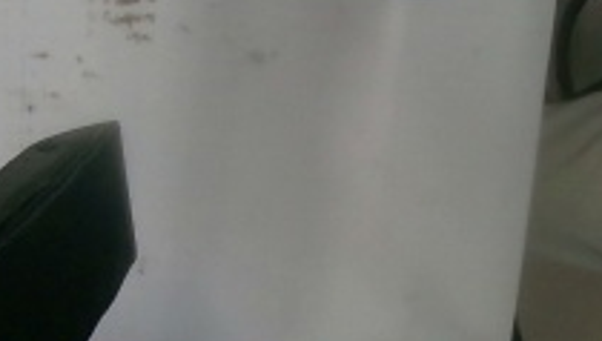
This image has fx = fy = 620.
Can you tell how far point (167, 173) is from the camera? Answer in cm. 36.8 cm
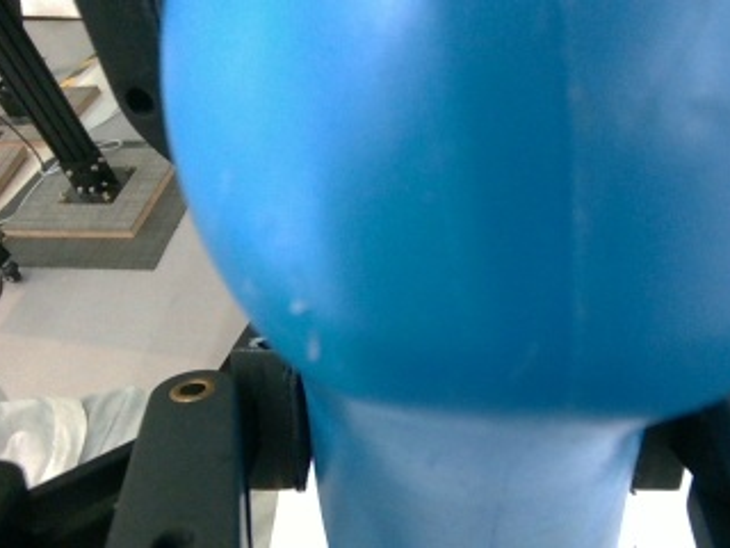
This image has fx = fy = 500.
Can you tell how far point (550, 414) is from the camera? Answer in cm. 5.4 cm
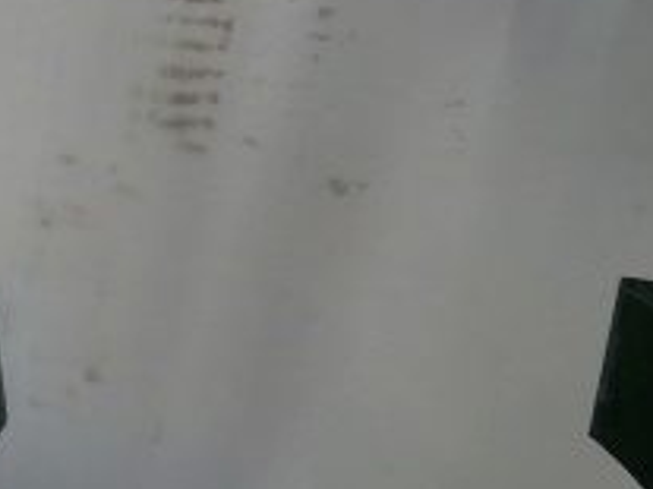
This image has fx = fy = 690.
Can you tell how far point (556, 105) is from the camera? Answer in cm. 30.2 cm
